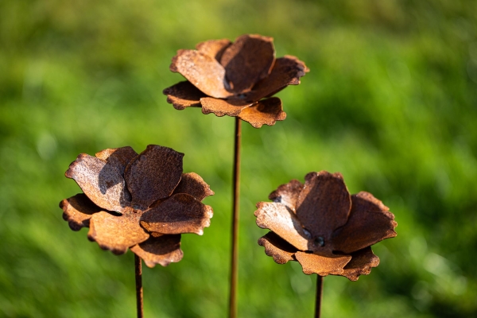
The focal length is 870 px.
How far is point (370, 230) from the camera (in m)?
0.584
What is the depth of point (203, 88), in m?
0.635
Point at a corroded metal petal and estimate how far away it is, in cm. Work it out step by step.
Position in the image: (178, 215)
Edges: (141, 219), (212, 212)
Apparent span = √((212 − 141)² + (219 − 212)²) = 71 px
Actual span ≈ 4.5 cm
Distance from the camera = focal length × actual span ÷ apparent span = 870 × 4.5 ÷ 71 = 55.1 cm
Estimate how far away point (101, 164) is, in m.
0.581
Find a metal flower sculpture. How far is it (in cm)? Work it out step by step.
Position in the image: (137, 202)
Edges: (66, 175), (209, 218)
Apparent span = √((209 − 66)² + (218 − 175)²) = 149 px
Actual span ≈ 9.6 cm
Distance from the camera = focal length × actual span ÷ apparent span = 870 × 9.6 ÷ 149 = 56.1 cm
